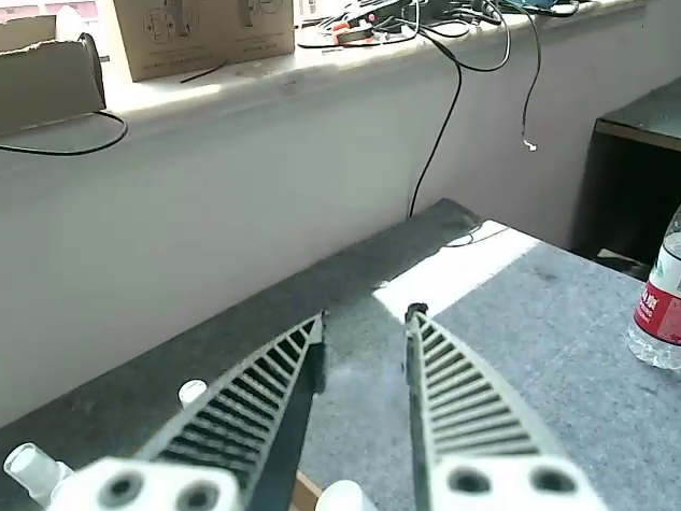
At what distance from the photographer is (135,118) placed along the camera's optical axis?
39.0 cm

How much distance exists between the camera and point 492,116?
804 millimetres

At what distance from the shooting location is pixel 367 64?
1.753 feet

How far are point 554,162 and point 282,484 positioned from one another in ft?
3.53

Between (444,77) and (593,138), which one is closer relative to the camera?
(444,77)

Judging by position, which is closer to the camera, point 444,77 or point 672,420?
point 672,420

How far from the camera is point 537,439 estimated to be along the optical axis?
8.4cm

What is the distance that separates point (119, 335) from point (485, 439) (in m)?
0.49

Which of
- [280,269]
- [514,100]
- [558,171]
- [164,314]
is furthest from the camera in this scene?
[558,171]

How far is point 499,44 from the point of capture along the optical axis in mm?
699

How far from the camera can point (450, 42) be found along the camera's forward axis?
1.983ft

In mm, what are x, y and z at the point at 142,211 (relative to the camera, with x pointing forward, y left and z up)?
(464, 189, 42)

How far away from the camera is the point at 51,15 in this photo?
0.40 metres

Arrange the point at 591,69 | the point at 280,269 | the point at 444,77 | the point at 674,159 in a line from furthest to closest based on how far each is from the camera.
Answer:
the point at 674,159, the point at 591,69, the point at 444,77, the point at 280,269

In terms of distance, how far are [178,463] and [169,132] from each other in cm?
41.8

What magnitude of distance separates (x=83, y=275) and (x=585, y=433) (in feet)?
1.56

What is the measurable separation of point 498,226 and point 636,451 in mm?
379

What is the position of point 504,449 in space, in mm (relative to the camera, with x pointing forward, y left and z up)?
(84, -28, -33)

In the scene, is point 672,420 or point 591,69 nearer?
point 672,420

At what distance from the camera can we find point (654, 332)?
1.595 ft

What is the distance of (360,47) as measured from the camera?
551 millimetres

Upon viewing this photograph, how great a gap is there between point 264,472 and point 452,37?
620 millimetres

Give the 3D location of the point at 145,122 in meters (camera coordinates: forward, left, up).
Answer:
(0.399, 0.160, 0.109)
